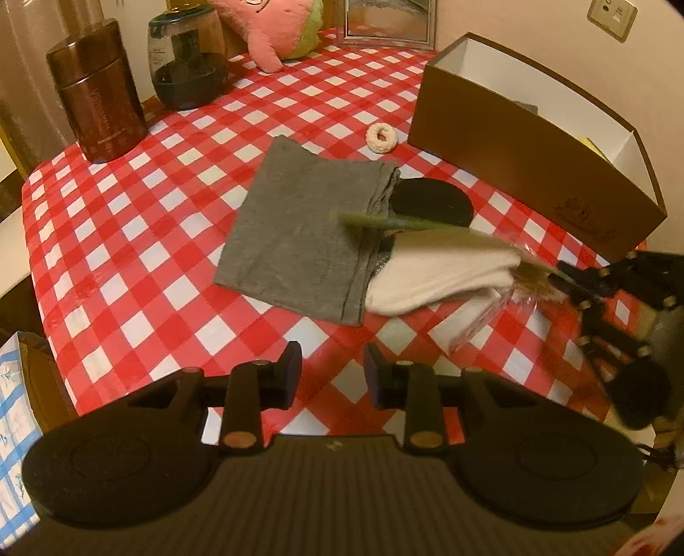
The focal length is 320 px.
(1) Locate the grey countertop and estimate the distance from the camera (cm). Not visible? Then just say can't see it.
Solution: can't see it
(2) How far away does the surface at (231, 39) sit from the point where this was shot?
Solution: 46.4 centimetres
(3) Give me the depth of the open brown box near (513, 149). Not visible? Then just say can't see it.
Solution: 30.1 centimetres
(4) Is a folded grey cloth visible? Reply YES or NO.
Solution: YES
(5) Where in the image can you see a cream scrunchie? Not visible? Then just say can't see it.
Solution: (381, 137)
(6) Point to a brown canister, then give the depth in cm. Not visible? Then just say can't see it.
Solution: (98, 95), 27.6 centimetres
